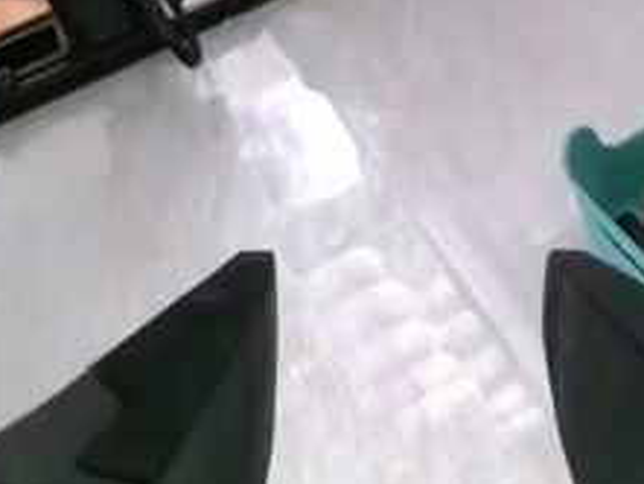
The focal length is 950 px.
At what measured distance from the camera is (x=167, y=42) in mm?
565

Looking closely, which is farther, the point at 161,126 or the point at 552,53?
the point at 161,126

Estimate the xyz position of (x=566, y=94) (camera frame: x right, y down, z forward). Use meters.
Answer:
(0.122, -0.074, 0.465)

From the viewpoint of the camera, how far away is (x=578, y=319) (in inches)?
3.83

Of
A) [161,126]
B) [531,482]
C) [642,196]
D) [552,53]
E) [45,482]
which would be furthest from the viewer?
[161,126]

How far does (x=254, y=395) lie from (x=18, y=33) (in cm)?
57.4

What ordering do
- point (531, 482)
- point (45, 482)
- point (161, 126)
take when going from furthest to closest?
point (161, 126)
point (531, 482)
point (45, 482)

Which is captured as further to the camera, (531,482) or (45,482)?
(531,482)

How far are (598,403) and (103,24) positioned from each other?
523mm

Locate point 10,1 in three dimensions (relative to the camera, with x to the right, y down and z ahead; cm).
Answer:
(-22.6, -17.4, 67.1)

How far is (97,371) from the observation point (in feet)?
0.249

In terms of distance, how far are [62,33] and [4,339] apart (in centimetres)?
20.9

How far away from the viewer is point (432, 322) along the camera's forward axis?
405 mm

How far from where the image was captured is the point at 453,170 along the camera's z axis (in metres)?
0.455

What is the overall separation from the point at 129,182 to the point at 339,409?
0.193 meters

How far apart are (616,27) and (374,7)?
14.3 centimetres

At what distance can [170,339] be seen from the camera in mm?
81

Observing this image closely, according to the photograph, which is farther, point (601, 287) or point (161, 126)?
point (161, 126)

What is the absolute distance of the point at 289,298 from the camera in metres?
0.434

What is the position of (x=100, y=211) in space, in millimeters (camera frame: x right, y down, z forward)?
(-118, -17, 506)

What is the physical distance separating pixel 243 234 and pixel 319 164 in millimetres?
54

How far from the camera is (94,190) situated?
1.698 ft

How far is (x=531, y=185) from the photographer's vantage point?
0.436 metres
